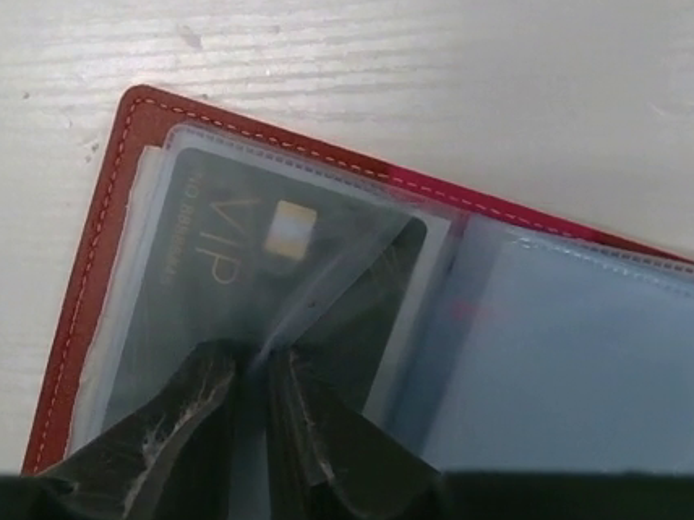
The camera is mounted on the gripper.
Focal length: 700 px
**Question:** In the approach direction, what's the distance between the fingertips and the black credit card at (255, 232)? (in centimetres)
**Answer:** 2.4

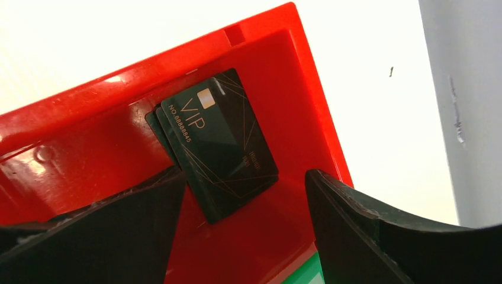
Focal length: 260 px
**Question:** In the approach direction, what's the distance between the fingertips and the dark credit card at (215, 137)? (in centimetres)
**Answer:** 2.6

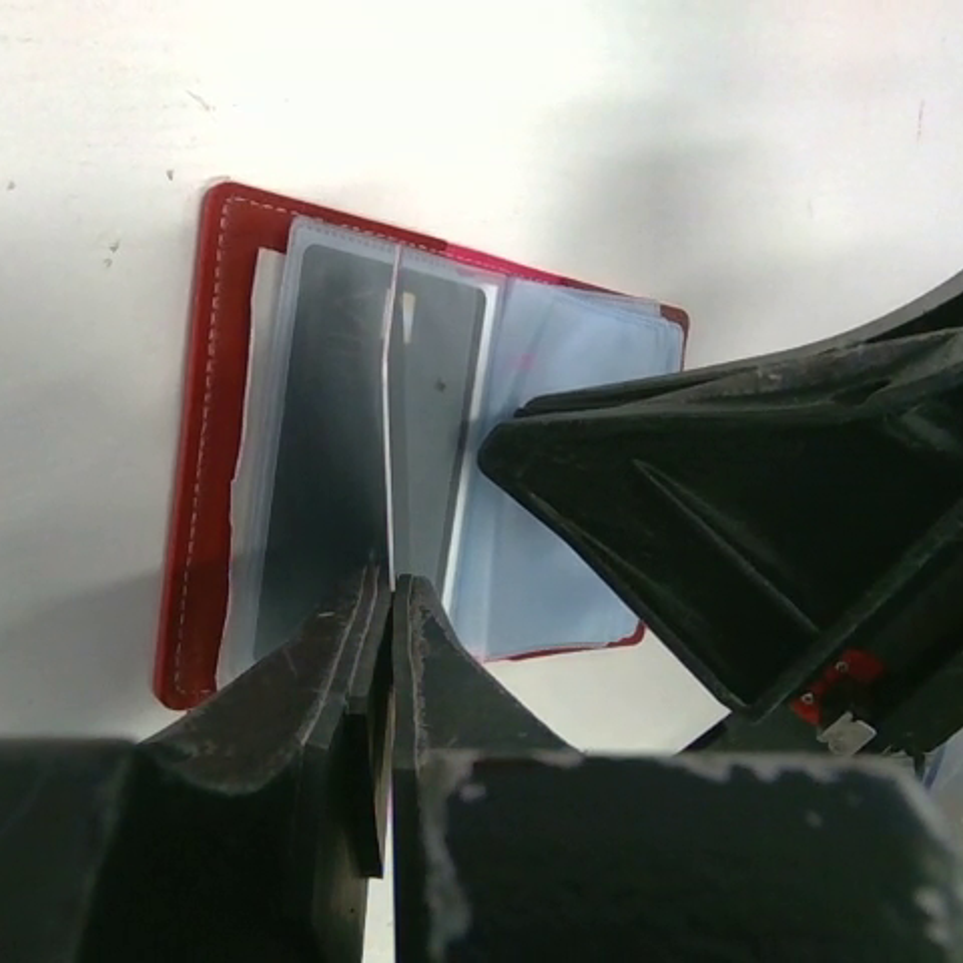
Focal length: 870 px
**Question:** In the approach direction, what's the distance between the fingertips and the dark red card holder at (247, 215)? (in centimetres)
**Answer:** 6.5

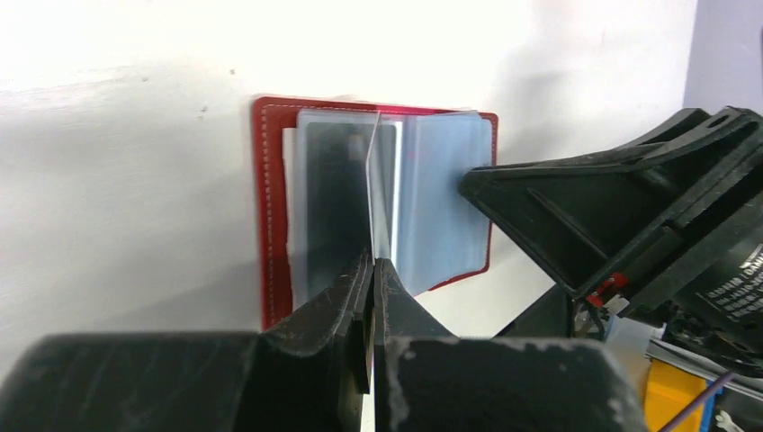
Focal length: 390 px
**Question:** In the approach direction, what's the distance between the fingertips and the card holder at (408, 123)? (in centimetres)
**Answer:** 7.8

